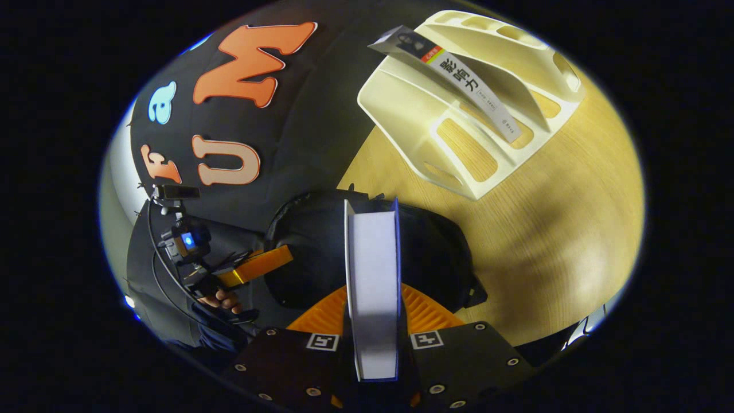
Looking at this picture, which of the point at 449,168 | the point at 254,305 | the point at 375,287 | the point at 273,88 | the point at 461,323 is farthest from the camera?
the point at 254,305

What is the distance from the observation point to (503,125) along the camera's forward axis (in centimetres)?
16.2

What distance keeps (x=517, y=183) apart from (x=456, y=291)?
0.187 meters

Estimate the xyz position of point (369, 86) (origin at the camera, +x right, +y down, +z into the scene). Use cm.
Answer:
(0.1, -25.3, 25.5)

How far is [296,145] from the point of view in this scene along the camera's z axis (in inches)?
23.56

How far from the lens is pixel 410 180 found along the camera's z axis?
1.304ft

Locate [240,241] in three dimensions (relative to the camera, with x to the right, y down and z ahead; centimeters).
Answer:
(-71.7, 18.6, 83.3)

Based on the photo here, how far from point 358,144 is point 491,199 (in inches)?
23.12

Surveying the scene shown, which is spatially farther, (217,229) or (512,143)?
(217,229)

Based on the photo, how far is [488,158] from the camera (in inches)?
8.84

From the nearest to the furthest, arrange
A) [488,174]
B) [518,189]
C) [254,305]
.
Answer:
1. [518,189]
2. [488,174]
3. [254,305]

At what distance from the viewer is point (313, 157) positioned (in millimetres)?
680

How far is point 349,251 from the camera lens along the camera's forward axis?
12.0 centimetres

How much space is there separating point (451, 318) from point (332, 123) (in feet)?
2.139

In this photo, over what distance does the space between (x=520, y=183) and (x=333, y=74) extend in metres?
0.543

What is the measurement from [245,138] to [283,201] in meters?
0.453

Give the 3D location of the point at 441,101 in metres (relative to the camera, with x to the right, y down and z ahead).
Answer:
(0.145, -0.251, 0.283)

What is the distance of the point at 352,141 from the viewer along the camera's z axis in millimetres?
666

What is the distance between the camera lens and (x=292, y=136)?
555 mm

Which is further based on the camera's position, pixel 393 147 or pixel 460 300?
pixel 393 147

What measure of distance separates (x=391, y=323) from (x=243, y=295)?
976 mm

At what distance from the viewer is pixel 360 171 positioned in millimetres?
666

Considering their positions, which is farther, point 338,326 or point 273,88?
point 273,88
